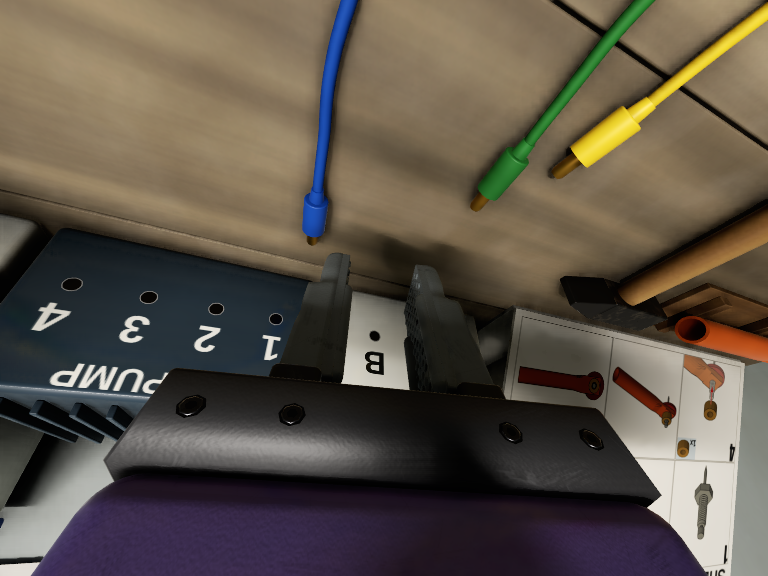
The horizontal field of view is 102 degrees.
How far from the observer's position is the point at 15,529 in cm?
25.2

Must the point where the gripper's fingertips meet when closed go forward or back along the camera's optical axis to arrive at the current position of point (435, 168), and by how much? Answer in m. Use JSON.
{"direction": "forward", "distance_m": 0.030}

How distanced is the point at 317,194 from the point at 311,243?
4.4 centimetres

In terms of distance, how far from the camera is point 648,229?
0.746 ft

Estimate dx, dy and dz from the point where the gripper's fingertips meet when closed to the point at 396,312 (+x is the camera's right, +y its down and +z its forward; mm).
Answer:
(14, 25, 137)

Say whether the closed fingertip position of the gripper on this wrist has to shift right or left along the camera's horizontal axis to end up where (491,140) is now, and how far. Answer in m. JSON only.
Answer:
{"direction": "right", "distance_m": 0.061}

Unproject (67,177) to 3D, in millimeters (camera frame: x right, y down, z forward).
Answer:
(-189, -66, 186)

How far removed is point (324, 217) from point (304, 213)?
0.013m

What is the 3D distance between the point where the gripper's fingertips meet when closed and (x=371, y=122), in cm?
8.4

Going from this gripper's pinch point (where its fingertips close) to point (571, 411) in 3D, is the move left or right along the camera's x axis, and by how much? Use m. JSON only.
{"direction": "right", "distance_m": 0.045}

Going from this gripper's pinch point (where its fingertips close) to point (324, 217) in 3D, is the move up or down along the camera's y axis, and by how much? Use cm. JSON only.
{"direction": "up", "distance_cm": 4.3}

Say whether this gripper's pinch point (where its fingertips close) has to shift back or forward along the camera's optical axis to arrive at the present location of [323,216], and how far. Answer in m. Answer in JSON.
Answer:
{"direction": "forward", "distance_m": 0.043}

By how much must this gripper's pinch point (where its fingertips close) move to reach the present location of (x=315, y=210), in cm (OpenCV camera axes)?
(-3.9, -4.5, 3.6)

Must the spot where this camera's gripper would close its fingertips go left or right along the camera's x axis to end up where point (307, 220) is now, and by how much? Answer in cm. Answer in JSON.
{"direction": "left", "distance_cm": 4.6}

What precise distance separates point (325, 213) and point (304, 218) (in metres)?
0.014

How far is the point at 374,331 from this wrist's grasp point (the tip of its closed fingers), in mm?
123

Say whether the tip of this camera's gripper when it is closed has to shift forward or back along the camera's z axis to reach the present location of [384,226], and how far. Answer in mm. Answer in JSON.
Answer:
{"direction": "forward", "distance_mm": 69}

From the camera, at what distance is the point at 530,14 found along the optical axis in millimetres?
125

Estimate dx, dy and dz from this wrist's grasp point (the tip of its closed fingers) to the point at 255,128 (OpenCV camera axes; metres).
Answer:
(-0.064, -0.081, 0.009)

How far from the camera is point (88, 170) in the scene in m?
0.182
